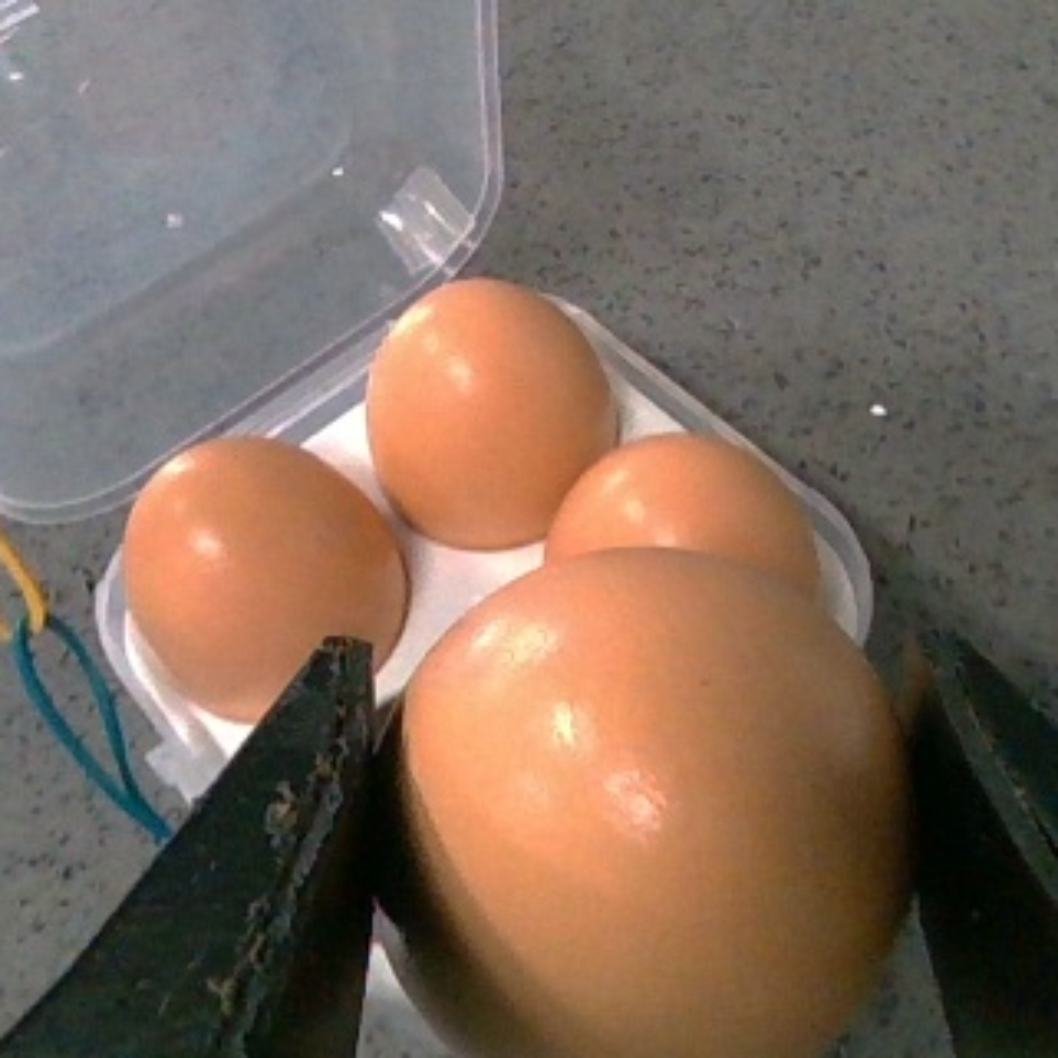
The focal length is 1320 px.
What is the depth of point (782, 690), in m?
0.087
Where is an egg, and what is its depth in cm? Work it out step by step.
Location: (647, 763)
Endpoints: (390, 833), (908, 833)
Apparent size = 908 - 390 = 518 px
True size ≈ 3.5 cm
Distance from the camera = focal length · true size / apparent size = 1320 · 3.5 / 518 = 8.9 cm
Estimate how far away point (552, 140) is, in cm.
33.6
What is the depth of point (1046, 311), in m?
0.268
